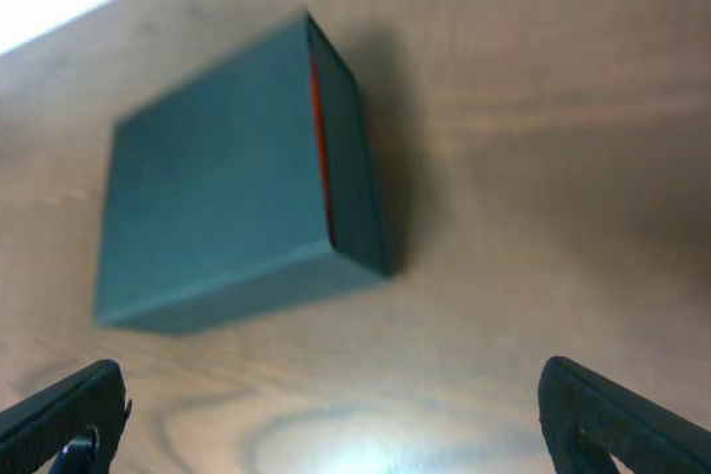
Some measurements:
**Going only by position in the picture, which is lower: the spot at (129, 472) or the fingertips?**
the spot at (129, 472)

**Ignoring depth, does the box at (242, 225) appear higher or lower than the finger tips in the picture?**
higher

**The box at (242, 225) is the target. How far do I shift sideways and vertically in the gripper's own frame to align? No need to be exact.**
49 mm to the left and 28 mm down

